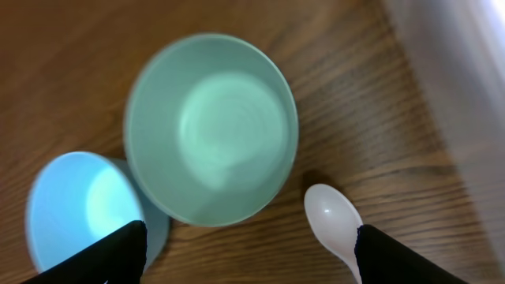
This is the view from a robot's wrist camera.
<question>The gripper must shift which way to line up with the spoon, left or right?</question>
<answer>right</answer>
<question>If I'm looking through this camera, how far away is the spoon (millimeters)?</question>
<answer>~174 mm</answer>
